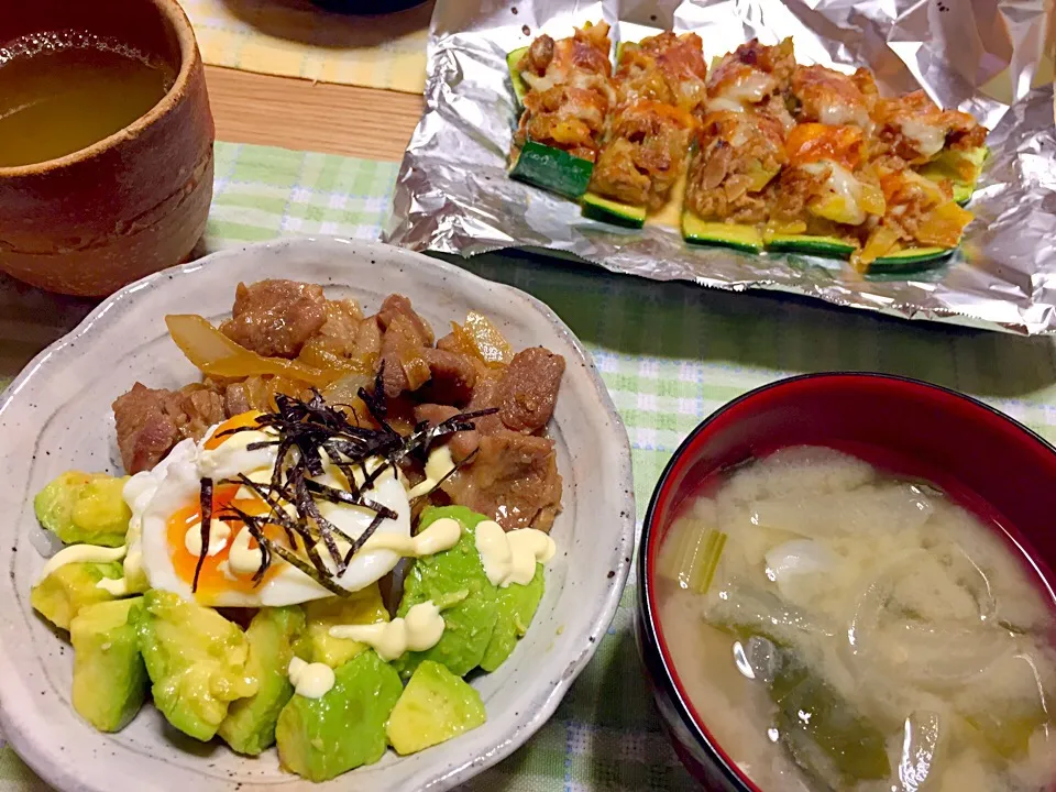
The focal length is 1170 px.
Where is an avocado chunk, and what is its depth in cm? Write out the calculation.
Pixel: (453, 587)
Endpoints: (453, 506), (453, 673)
Apparent size = 673 - 506 = 167 px
True size: about 3.5 cm
Distance from the camera = focal length * true size / apparent size = 1170 * 3.5 / 167 = 24.5 cm
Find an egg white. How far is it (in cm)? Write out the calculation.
Pixel: (254, 464)
Endpoints: (127, 502), (408, 535)
Apparent size = sqrt((408 - 127)^2 + (535 - 502)^2) = 283 px
True size: about 6.0 cm
Distance from the camera = focal length * true size / apparent size = 1170 * 6.0 / 283 = 24.8 cm
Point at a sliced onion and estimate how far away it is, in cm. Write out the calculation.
Pixel: (798, 560)
Endpoints: (767, 565), (835, 553)
Apparent size = sqrt((835 - 767)^2 + (565 - 553)^2) = 69 px
True size: about 1.5 cm
Distance from the camera = focal length * true size / apparent size = 1170 * 1.5 / 69 = 25.4 cm
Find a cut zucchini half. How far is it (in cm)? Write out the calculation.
Pixel: (811, 245)
Endpoints: (767, 242), (856, 249)
Apparent size = sqrt((856 - 767)^2 + (249 - 242)^2) = 89 px
True size: about 3.0 cm
Distance from the camera = focal length * true size / apparent size = 1170 * 3.0 / 89 = 39.4 cm
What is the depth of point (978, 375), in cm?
35.9
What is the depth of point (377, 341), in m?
0.290
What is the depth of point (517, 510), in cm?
27.2
